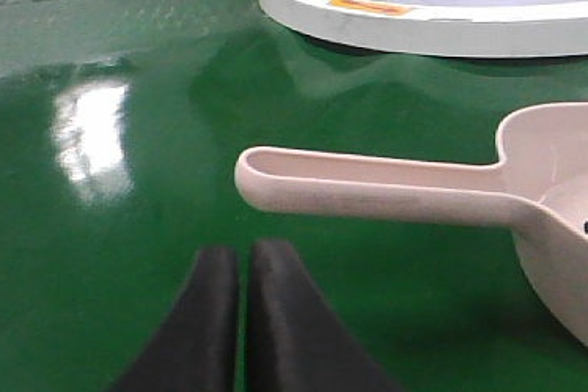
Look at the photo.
the long handle at (290, 181) end-to-end length:
120mm
farther target (the long handle at (290, 181), the dustpan at (573, 159)):
the dustpan
the dustpan at (573, 159) to the long handle at (290, 181) straight line:
215mm
